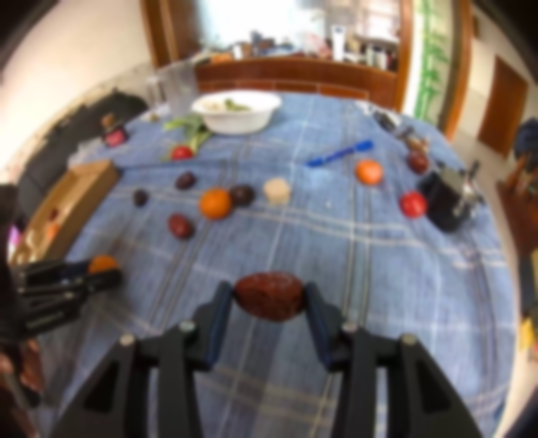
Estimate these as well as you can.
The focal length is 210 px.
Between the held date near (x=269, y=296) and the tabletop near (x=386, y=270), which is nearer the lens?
The held date.
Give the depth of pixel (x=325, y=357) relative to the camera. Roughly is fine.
67 millimetres.
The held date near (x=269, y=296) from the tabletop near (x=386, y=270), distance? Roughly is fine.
114 millimetres.
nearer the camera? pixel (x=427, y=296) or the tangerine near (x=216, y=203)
Pixel (x=427, y=296).
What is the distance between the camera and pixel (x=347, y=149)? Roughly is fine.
260 millimetres.
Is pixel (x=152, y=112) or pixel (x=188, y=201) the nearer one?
Pixel (x=188, y=201).
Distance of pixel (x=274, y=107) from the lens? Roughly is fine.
272 millimetres.
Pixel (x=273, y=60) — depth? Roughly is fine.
638 millimetres.
